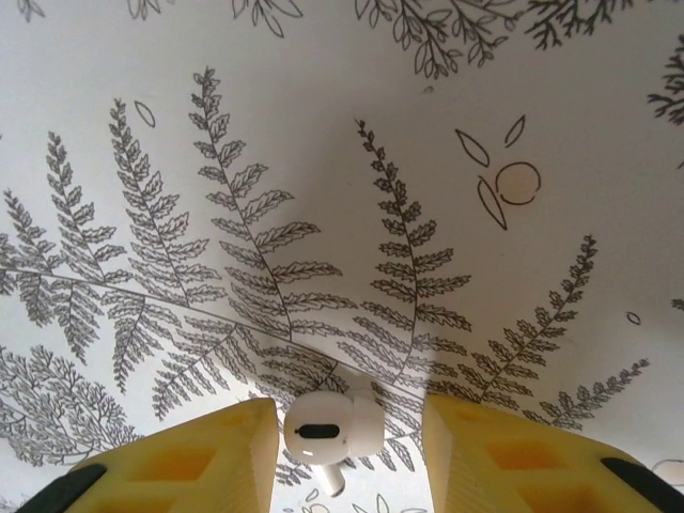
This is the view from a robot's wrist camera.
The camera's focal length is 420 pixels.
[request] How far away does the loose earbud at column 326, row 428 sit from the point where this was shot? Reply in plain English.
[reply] The camera is separated from the loose earbud at column 326, row 428 by 8.6 cm.
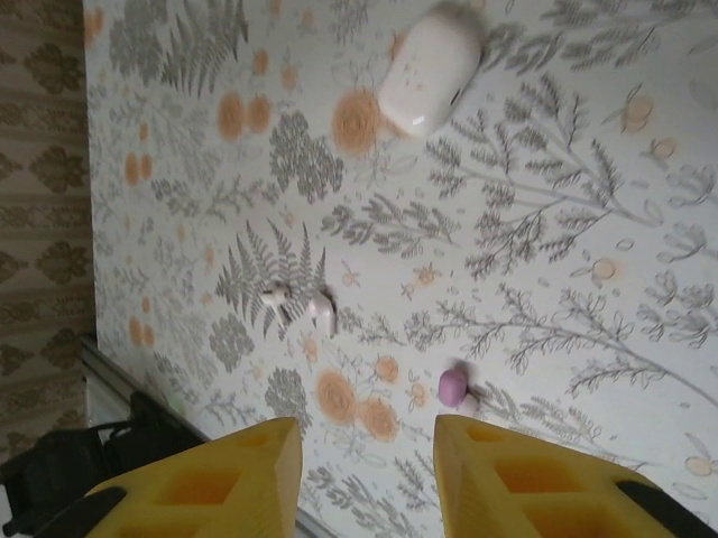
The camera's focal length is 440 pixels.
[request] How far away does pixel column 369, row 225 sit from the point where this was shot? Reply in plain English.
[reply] The camera is separated from pixel column 369, row 225 by 28.6 cm.
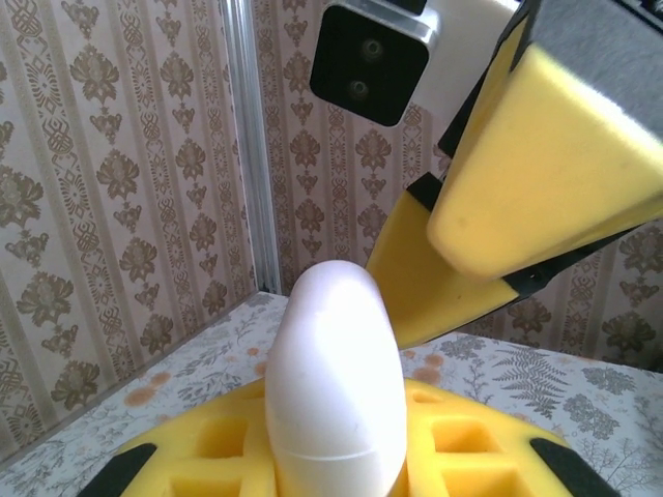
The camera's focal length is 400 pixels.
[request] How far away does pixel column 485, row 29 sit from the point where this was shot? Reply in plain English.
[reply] The camera is separated from pixel column 485, row 29 by 14.0 cm.
